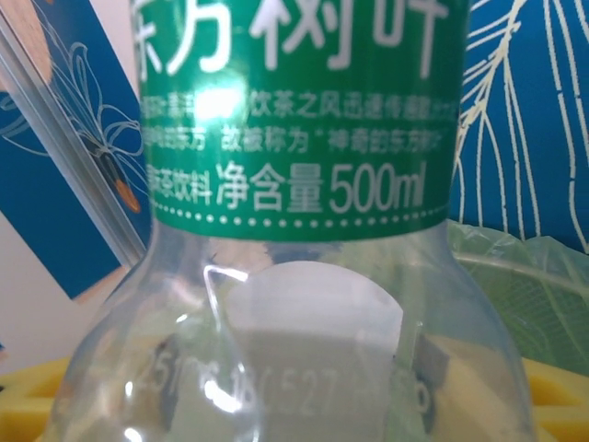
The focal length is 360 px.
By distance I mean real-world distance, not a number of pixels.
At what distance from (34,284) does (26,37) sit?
363 mm

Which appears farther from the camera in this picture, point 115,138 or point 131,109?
point 115,138

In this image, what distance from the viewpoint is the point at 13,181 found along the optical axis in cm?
53.6

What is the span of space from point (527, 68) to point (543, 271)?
9.1cm

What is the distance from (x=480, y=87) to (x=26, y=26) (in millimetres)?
551

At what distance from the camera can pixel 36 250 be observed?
568 millimetres

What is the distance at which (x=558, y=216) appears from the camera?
177mm

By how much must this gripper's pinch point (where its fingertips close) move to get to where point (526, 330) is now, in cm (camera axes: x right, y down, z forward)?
(11.7, 2.2, 8.7)

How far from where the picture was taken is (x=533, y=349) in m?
0.18

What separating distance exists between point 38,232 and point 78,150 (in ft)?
0.47

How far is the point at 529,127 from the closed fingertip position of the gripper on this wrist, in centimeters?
15.0

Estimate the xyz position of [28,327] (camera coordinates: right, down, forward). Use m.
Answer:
(-0.423, 0.170, 0.574)

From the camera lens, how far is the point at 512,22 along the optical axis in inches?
5.84

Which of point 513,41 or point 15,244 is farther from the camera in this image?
point 15,244

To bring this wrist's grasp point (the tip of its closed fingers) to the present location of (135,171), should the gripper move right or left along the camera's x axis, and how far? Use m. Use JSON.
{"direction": "left", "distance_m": 0.215}

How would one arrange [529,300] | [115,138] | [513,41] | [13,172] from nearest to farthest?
[513,41] < [529,300] < [115,138] < [13,172]

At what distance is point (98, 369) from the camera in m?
0.07

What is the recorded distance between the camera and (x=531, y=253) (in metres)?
0.18

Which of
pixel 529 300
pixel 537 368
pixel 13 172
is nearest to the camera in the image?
pixel 537 368

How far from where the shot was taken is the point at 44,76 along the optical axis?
514mm

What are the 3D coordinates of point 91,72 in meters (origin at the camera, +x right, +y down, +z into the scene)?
(-0.233, -0.172, 0.415)

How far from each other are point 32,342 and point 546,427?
0.72 meters

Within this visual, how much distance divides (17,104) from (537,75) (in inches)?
25.19

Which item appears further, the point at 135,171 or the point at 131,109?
the point at 135,171

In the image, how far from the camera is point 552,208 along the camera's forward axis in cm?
17.7

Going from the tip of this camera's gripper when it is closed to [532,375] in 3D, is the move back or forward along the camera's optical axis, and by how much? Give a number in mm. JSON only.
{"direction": "back", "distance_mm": 23}

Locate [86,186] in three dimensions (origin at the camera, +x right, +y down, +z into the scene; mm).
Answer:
(-341, -57, 595)
